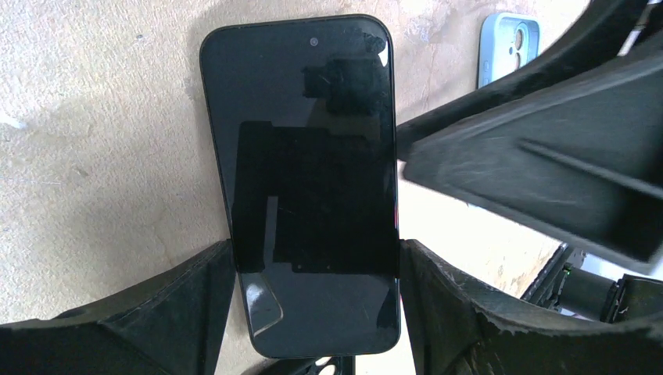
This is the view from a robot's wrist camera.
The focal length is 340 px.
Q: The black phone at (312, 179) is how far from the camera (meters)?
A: 0.135 m
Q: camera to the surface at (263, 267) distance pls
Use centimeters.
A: 14.5 cm
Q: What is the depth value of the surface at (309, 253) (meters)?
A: 0.143 m
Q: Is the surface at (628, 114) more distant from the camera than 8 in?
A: no
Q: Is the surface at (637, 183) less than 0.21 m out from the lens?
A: yes
